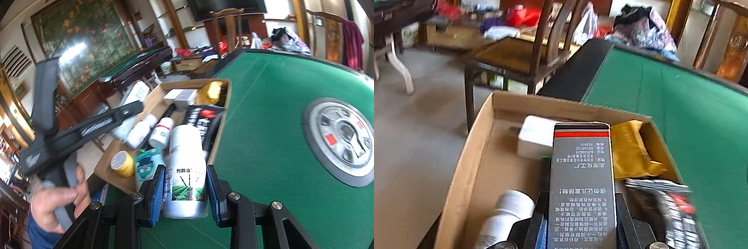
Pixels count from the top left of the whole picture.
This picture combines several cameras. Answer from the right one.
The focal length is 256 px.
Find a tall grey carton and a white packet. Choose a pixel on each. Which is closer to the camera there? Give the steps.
Tall grey carton: at (581, 202), depth ≈ 9.7 cm
White packet: at (535, 137), depth ≈ 25.0 cm
Comparison: 9.7 < 25.0
Answer: tall grey carton
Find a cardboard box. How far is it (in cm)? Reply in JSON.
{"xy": [483, 135], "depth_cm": 25.5}
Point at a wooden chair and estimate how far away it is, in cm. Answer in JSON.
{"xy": [541, 36], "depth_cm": 89.7}
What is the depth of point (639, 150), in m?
0.252
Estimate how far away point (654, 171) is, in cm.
24.7
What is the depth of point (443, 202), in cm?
102.3
